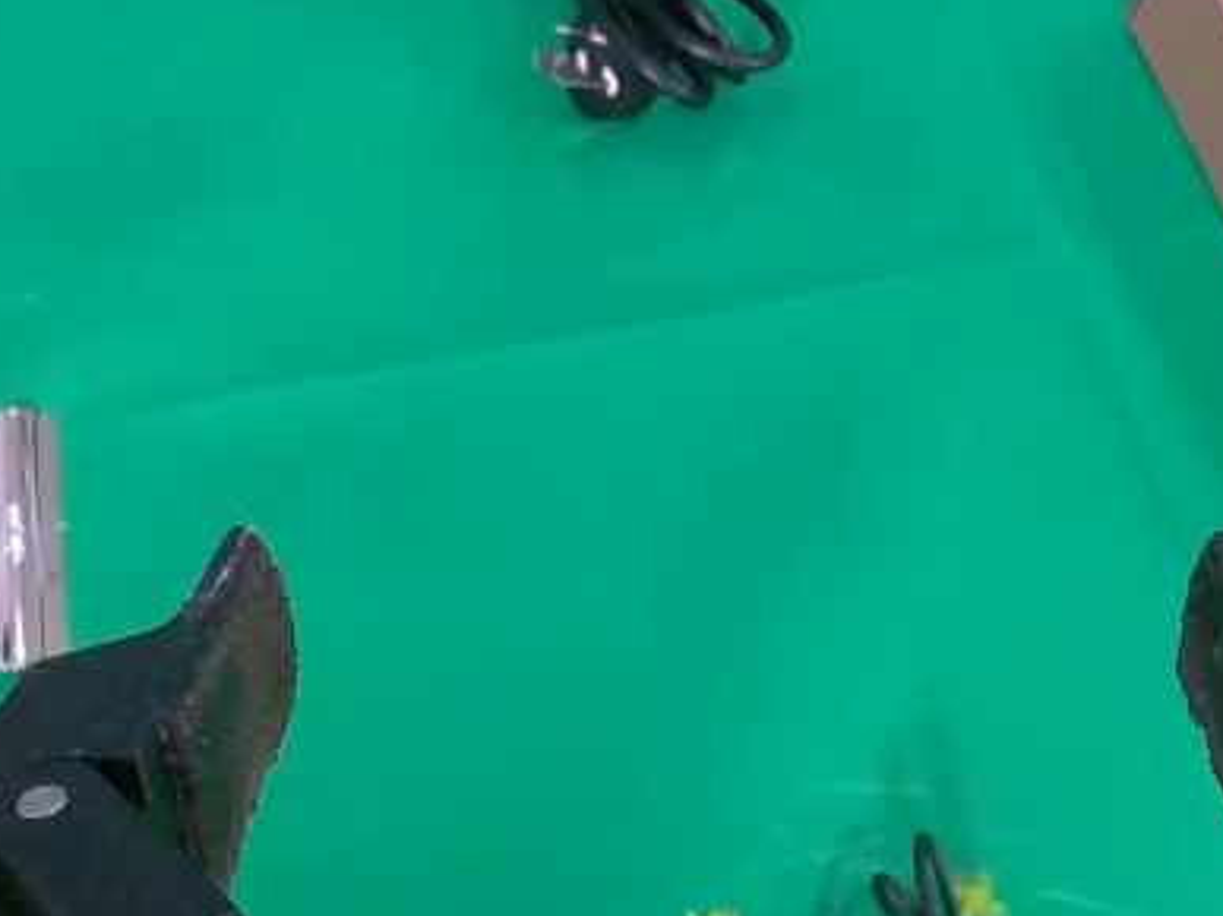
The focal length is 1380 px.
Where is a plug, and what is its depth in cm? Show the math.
Position in the image: (608, 90)
Endpoints: (563, 37), (636, 116)
Size in pixels = √((636 - 563)² + (116 - 37)²) = 108 px
Actual size ≈ 3.3 cm
Depth = focal length × actual size / size in pixels = 1380 × 3.3 / 108 = 42.2 cm
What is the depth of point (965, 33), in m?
0.472
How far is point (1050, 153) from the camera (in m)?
0.453
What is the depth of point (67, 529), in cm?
37.1
